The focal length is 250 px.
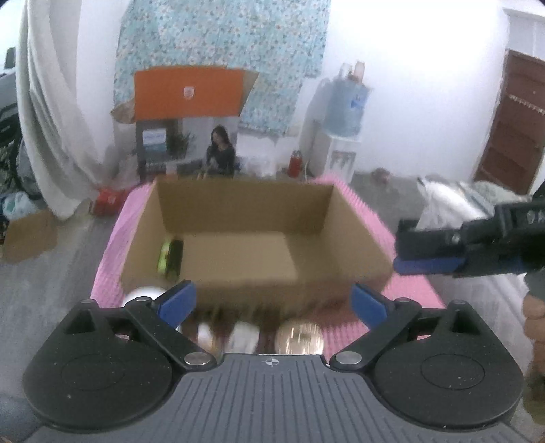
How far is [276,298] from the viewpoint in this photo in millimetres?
256

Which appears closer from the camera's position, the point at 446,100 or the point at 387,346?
the point at 387,346

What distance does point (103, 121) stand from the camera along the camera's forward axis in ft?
3.76

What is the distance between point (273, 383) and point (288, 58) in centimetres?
174.8

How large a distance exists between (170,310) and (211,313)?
0.17 m

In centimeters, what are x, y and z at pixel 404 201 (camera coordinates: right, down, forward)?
(99.9, -18.0, 176.8)

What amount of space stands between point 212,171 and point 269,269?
2.633 feet

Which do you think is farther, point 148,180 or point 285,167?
point 285,167

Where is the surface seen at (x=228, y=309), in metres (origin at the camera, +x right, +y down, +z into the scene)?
(-0.048, 0.088, 0.255)

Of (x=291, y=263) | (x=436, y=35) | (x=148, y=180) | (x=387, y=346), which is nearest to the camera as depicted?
(x=387, y=346)

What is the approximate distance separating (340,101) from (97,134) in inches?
57.86

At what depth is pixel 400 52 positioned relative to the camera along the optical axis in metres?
1.44

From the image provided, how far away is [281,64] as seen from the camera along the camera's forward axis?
1.41 m

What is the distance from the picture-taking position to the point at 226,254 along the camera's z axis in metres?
0.42

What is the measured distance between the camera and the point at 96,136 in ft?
3.53

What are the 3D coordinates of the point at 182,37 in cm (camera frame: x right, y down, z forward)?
(-54.9, -113.4, 116.2)

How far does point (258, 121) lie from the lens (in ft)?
5.30

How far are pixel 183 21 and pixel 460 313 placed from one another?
1737 mm

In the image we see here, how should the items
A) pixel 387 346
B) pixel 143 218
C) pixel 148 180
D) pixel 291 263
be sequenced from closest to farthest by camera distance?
pixel 387 346, pixel 143 218, pixel 291 263, pixel 148 180

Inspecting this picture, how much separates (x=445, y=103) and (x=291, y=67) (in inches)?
57.49

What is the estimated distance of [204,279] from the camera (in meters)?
0.37

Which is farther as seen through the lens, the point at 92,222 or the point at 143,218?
the point at 92,222

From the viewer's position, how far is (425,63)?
149.9 centimetres
